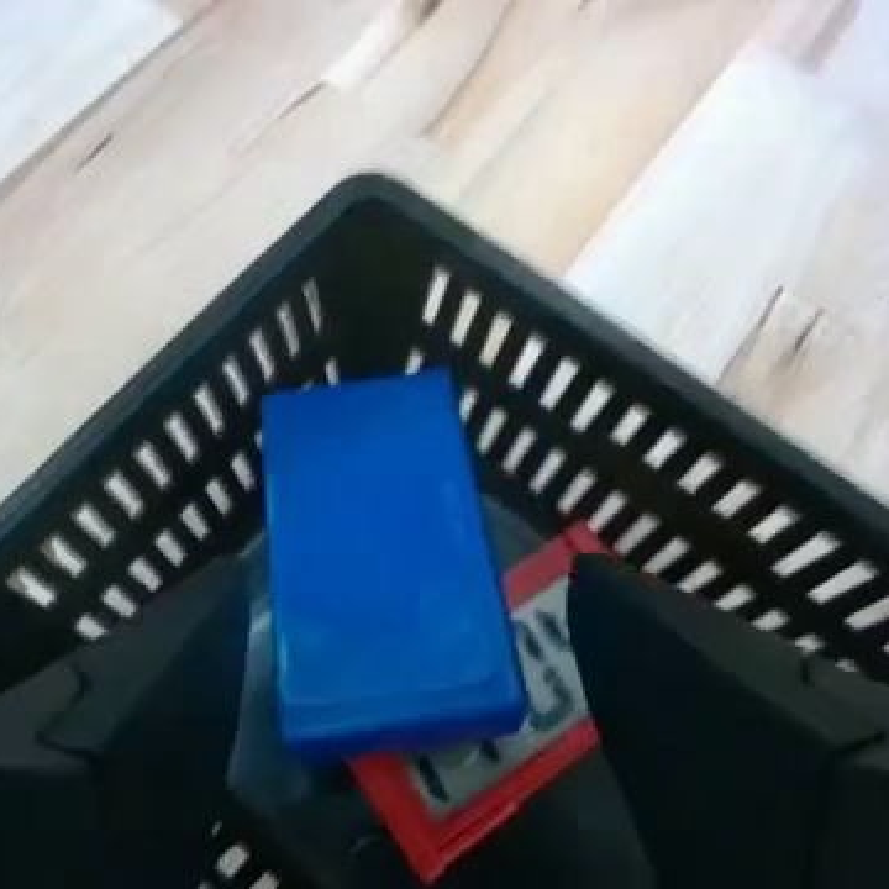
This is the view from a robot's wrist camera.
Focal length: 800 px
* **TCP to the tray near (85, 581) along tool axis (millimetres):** 23
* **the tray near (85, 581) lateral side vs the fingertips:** left
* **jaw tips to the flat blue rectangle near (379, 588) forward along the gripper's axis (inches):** 0.5
